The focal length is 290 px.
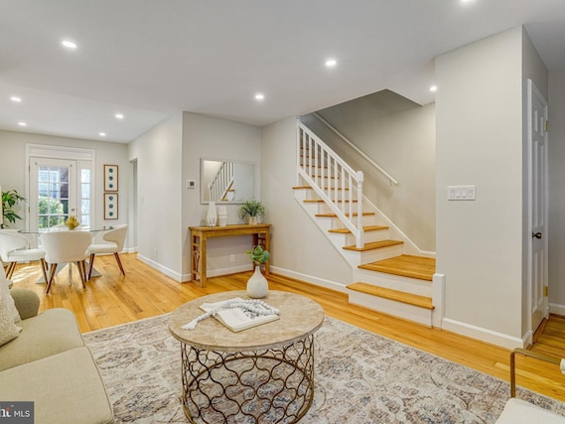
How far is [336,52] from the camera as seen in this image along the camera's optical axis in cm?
254

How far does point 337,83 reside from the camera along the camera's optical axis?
3221 millimetres

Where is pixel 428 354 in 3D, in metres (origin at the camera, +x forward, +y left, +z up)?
(2.15, -1.08, -1.05)

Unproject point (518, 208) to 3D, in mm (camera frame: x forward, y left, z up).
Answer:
(2188, -1772, 30)

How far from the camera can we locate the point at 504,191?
2253 millimetres

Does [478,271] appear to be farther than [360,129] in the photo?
No

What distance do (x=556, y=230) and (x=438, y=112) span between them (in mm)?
1699

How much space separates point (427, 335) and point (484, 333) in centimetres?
42

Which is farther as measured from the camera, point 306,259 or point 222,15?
point 306,259

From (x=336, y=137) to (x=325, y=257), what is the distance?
7.37 ft

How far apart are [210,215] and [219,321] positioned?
2.89 meters

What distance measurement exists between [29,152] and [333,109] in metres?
5.85

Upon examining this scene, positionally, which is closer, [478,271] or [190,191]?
[478,271]

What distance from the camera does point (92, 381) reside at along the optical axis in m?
1.10

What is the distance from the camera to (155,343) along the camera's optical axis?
2.37 meters

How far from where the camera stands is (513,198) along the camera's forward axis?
87.2 inches

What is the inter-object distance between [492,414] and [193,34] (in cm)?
313

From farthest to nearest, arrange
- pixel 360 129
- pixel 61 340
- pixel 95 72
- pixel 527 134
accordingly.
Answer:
pixel 360 129, pixel 95 72, pixel 527 134, pixel 61 340

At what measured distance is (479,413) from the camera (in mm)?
1546

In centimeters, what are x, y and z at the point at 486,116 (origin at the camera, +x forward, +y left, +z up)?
(235, -164, 77)

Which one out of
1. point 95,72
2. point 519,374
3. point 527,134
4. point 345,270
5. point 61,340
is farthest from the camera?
point 345,270

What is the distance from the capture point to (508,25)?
2.16 m

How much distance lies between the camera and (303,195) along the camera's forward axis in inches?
168
